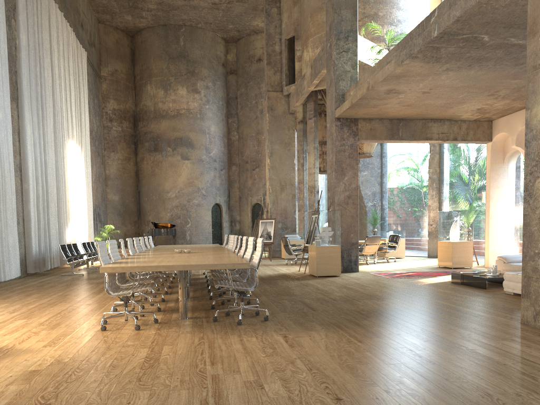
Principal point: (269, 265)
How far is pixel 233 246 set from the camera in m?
9.46

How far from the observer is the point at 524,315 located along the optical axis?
5.23m

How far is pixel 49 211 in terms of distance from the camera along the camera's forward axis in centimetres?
1378

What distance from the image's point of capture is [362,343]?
4529 millimetres

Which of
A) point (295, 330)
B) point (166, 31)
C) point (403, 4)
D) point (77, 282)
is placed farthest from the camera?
point (166, 31)

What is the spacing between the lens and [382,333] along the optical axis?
4.95 metres

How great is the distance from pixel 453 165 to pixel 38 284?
31.6 meters

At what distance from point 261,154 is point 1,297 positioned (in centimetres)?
1843

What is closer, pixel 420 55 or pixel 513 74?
pixel 420 55

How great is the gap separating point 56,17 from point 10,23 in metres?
4.04

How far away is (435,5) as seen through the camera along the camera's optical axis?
16.1 m

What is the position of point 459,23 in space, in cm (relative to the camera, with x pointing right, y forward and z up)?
(255, 625, 326)

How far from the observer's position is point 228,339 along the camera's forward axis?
4.79 m

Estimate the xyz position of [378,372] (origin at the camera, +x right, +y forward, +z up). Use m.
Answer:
(0.84, 3.61, -0.83)

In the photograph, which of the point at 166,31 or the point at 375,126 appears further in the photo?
the point at 166,31

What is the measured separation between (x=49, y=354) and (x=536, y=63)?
18.9 feet

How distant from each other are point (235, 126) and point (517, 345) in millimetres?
23870

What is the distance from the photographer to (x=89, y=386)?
3398mm

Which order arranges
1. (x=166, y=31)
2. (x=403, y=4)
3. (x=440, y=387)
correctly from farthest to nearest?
(x=166, y=31) → (x=403, y=4) → (x=440, y=387)

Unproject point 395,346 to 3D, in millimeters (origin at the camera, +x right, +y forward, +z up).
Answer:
(1185, 4367, -769)

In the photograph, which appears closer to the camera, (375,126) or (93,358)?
(93,358)

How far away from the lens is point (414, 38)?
778 cm

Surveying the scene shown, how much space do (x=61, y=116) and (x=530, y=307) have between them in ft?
50.0
